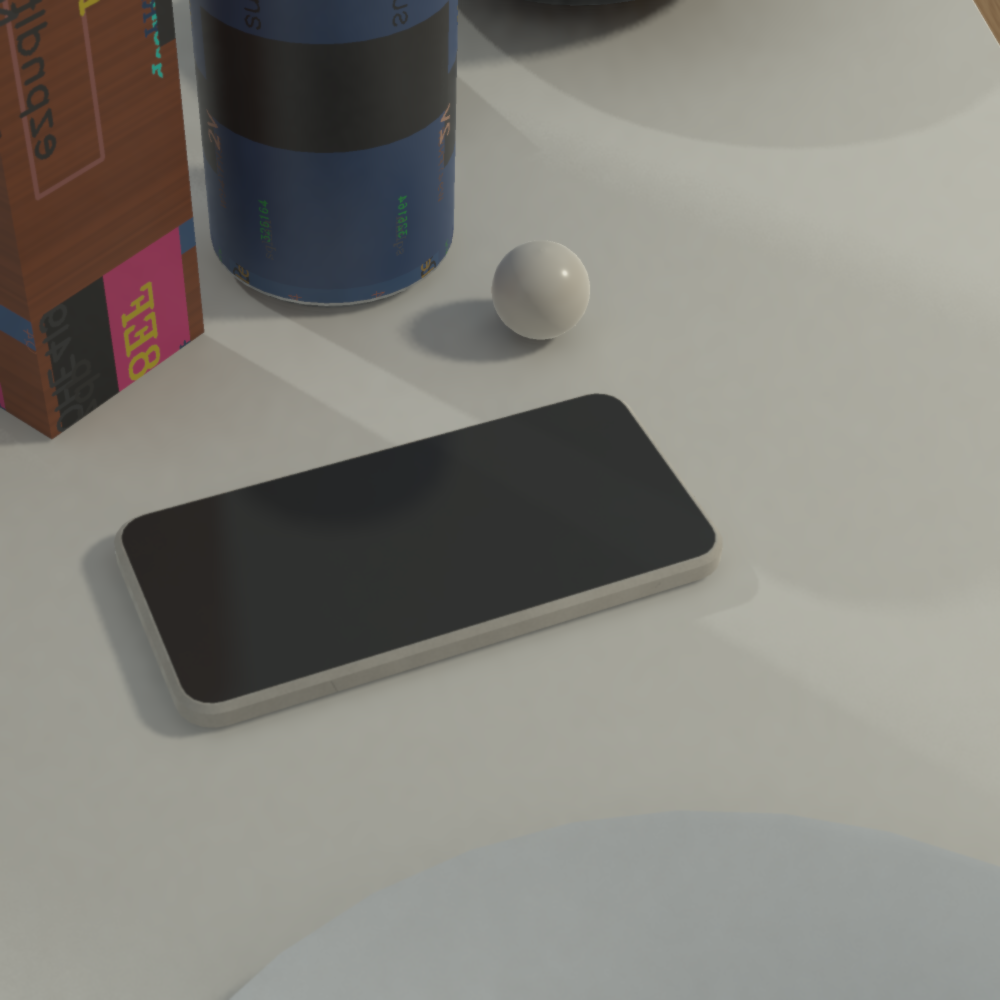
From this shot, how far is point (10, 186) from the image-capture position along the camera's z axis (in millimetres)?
465

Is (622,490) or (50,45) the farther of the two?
(622,490)

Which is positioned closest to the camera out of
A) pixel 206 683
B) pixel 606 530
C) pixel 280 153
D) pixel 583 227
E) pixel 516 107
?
pixel 206 683

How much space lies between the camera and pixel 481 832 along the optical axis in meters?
0.435

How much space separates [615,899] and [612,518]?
0.121 metres

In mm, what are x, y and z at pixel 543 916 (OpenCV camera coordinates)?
(9, 87, 402)

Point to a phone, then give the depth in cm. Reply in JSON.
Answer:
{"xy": [409, 556], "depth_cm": 48.5}

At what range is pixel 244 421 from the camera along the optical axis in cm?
53.1

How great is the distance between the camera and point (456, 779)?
44.6 cm

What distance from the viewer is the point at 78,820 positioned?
434mm

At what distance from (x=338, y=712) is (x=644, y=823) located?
0.278ft

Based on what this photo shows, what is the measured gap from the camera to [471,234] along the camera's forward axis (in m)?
0.595

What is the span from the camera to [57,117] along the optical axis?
1.532 feet

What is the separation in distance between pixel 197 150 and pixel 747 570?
0.244m

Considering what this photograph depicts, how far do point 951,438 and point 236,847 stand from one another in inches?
9.17

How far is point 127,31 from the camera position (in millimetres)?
473

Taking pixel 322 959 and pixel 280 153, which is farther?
pixel 280 153

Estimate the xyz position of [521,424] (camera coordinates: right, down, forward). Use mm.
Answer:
(6, -21, 521)
